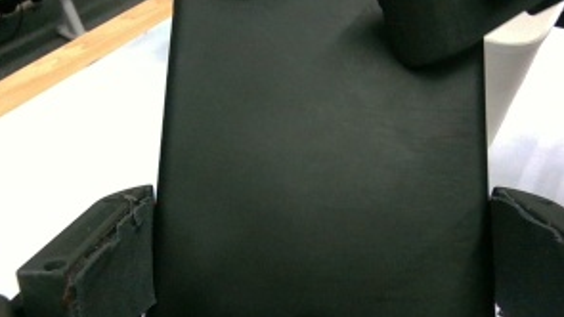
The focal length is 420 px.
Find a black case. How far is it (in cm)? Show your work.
Pixel: (322, 316)
Edges: (159, 196), (486, 196)
Size in pixels = 486 - 159 = 327 px
Physical size: about 7.2 cm
Distance from the camera = focal length * physical size / size in pixels = 420 * 7.2 / 327 = 9.2 cm
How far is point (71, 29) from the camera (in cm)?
166.8
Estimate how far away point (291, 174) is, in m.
0.091
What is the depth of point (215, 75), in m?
0.095
